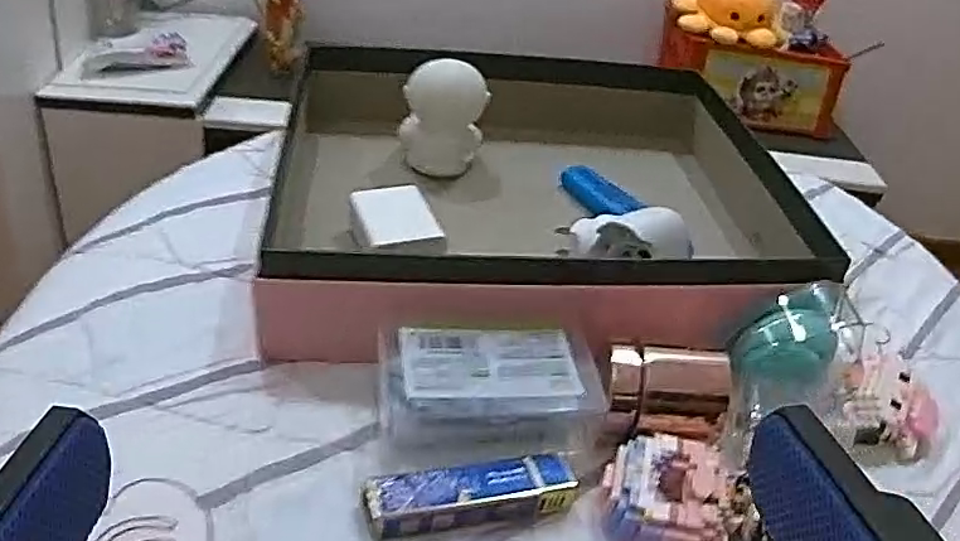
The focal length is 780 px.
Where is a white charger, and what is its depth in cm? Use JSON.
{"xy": [398, 221], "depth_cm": 39.7}
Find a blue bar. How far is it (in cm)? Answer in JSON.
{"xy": [474, 494], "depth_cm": 26.9}
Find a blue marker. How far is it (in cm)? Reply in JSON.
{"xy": [600, 192], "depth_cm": 45.5}
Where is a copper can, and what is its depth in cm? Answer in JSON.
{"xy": [669, 387], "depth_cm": 29.4}
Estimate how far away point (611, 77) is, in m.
0.531
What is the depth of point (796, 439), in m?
0.094
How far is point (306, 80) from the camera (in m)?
0.497
